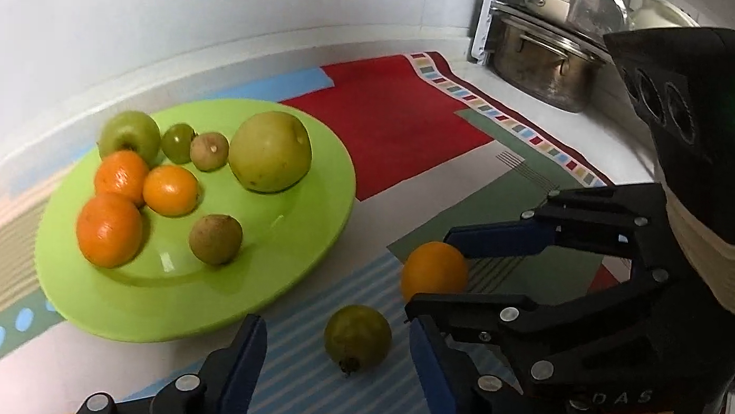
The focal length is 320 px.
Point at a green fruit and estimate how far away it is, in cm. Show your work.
Pixel: (357, 333)
Opposite edges: (324, 346), (390, 327)
Apparent size = sqrt((390 - 324)^2 + (346 - 327)^2) = 69 px
True size ≈ 2.8 cm
Depth = focal length * true size / apparent size = 320 * 2.8 / 69 = 13.0 cm
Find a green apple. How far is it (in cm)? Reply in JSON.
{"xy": [135, 131], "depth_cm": 18.0}
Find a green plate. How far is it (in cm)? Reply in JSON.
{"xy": [164, 295], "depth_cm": 13.8}
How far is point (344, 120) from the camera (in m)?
0.272
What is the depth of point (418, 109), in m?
0.303
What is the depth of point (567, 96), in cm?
38.2
